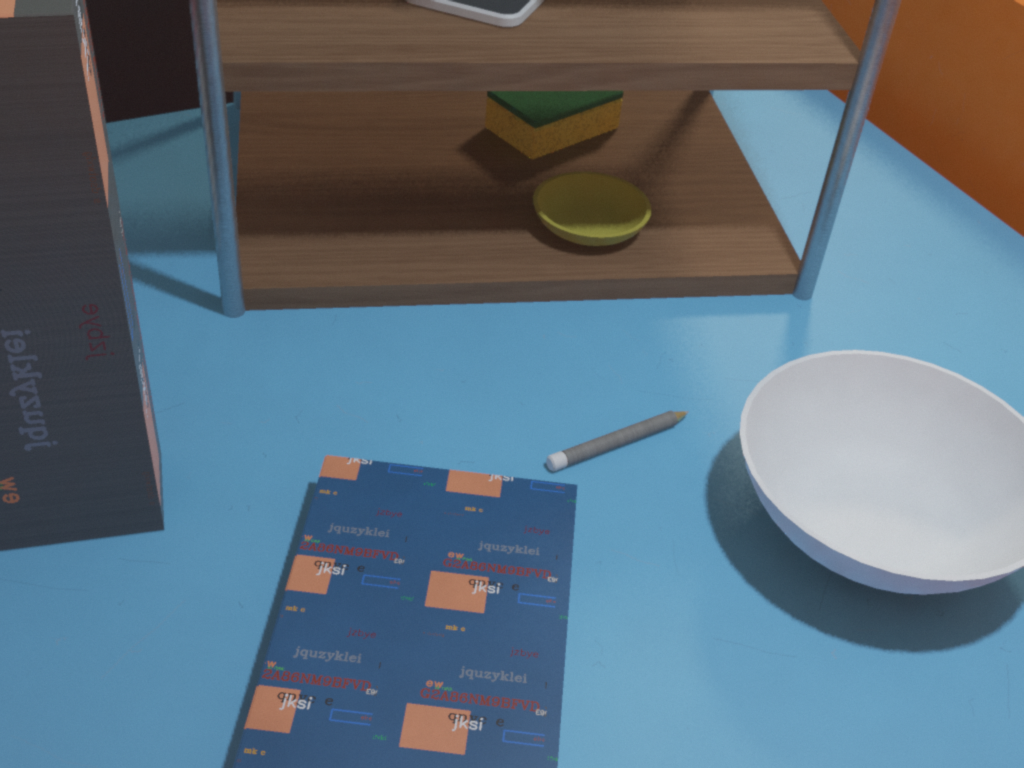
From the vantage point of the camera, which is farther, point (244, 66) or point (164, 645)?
point (244, 66)

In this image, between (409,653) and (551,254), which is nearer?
(409,653)

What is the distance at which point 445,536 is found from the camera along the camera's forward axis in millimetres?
607

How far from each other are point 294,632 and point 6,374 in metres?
0.174

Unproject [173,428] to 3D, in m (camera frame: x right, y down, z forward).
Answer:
(-0.192, 0.025, 0.683)

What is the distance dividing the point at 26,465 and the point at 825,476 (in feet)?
1.397

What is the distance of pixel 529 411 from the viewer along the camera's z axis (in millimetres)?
716

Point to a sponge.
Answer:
(551,118)

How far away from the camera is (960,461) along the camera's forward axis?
0.682 m

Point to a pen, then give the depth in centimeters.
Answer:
[614,439], 69.1 centimeters

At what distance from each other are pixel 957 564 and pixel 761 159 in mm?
421

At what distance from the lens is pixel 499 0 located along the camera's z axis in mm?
719

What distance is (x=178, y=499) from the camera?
0.644 m

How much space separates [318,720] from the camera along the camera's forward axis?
1.718ft

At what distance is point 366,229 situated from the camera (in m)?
0.813

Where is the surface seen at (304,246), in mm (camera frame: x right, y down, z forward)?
(-137, -91, 794)

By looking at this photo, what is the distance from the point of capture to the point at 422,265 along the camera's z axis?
2.584 ft

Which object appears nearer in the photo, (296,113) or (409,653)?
(409,653)

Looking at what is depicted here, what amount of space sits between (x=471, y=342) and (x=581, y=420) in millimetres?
94
